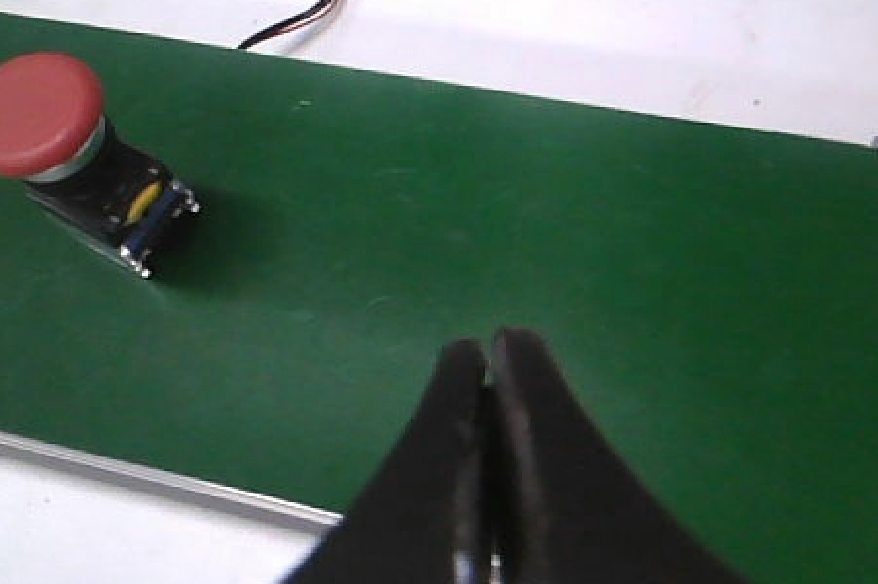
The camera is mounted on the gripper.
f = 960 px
**Would the red button remain out ahead of the end effector after it moves 3.1 inches forward? (Y/N)**
Y

**How far must I translate sideways so my jaws align with the red button in inches? No need to be exact.**
5 to the left

